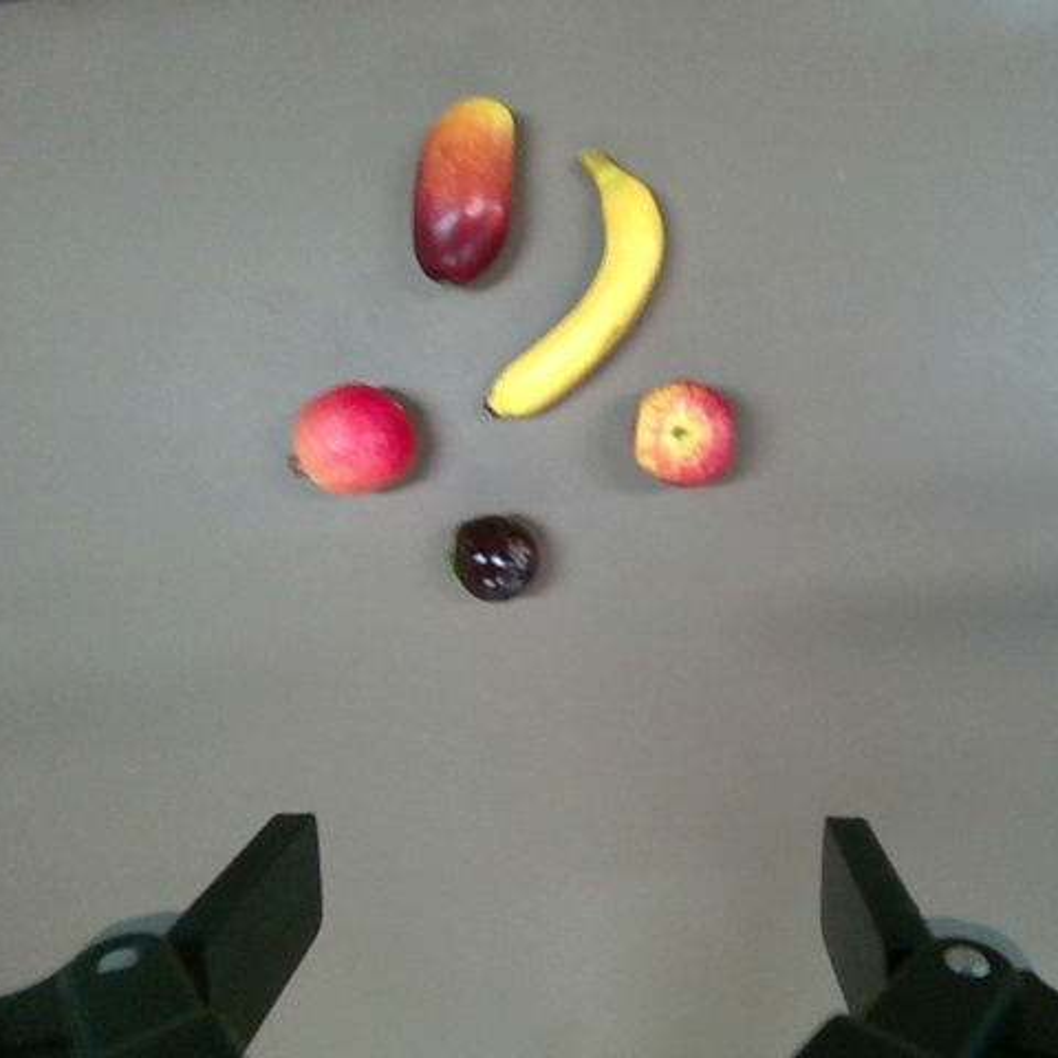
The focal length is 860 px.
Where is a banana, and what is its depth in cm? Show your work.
Pixel: (545, 373)
Endpoints: (544, 409), (634, 176)
Size in pixels = sqrt((634 - 544)^2 + (409 - 176)^2) = 250 px
Physical size ≈ 16.5 cm
Distance = focal length * physical size / size in pixels = 860 * 16.5 / 250 = 56.8 cm
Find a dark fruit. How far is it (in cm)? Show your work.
Pixel: (497, 552)
Endpoints: (452, 558), (538, 558)
Size in pixels = 538 - 452 = 86 px
Physical size ≈ 5.8 cm
Distance = focal length * physical size / size in pixels = 860 * 5.8 / 86 = 58.0 cm
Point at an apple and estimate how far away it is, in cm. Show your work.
Pixel: (684, 439)
Endpoints: (680, 486), (689, 380)
Size in pixels = sqrt((689 - 680)^2 + (486 - 380)^2) = 106 px
Physical size ≈ 6.8 cm
Distance = focal length * physical size / size in pixels = 860 * 6.8 / 106 = 55.2 cm
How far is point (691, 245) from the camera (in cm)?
59.1
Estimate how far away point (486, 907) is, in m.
0.66
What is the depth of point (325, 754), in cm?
65.7
